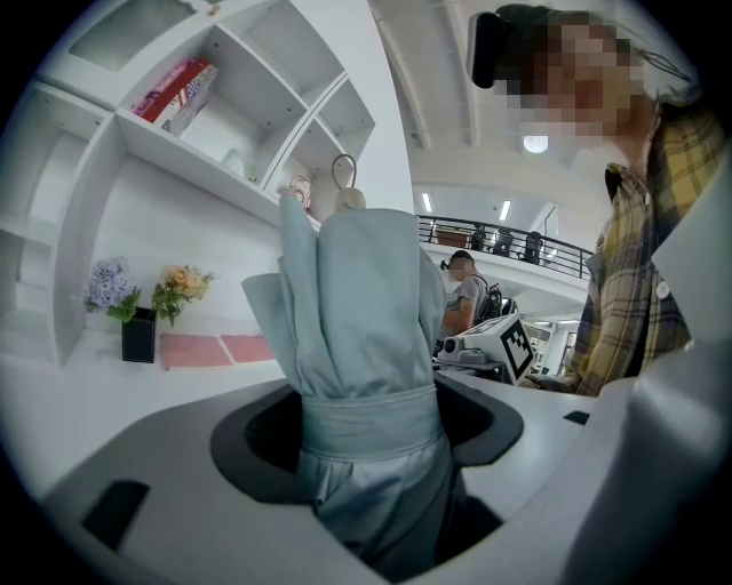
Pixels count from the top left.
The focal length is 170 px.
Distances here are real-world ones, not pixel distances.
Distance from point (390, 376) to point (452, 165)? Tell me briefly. About 6.010m apart.
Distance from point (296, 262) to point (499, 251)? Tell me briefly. About 4.995m apart.
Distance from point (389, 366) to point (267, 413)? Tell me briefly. About 0.059m apart.
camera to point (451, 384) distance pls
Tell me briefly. Looks like 0.081m.
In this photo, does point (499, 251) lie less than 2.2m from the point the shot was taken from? nope
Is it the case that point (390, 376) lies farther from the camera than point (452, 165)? nope
